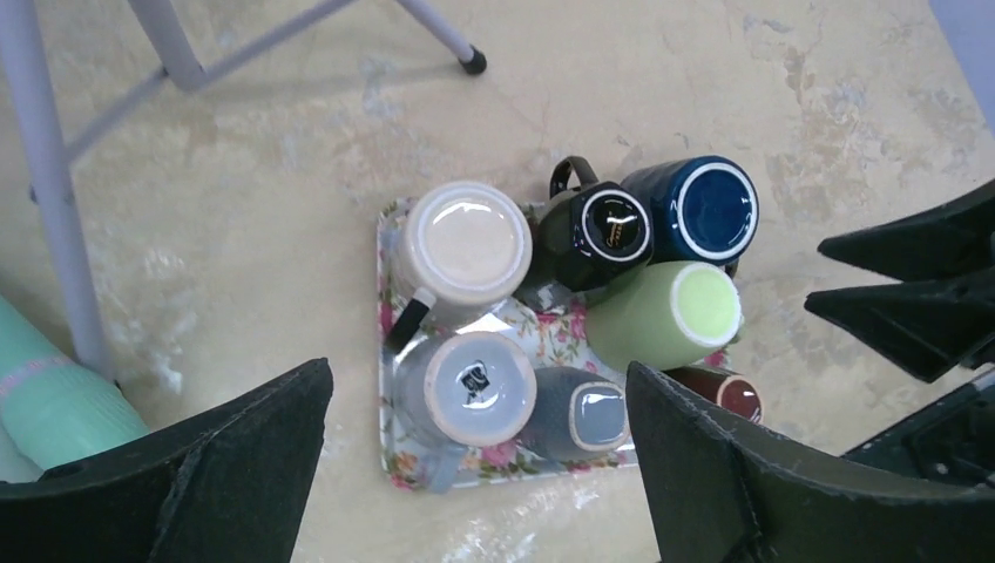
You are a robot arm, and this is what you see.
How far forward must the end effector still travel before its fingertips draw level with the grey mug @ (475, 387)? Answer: The approach-axis offset between the TCP and the grey mug @ (475, 387) is 0.071m.
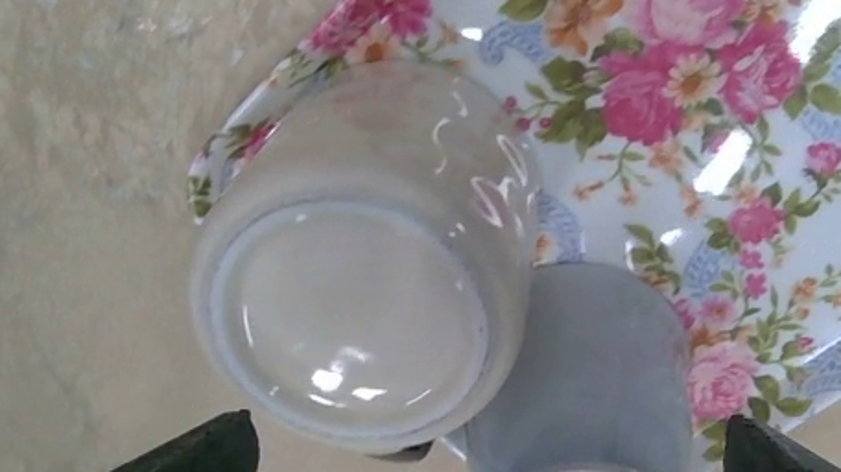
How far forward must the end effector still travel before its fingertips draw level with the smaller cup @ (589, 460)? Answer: The approach-axis offset between the TCP and the smaller cup @ (589, 460) is 0.024m.
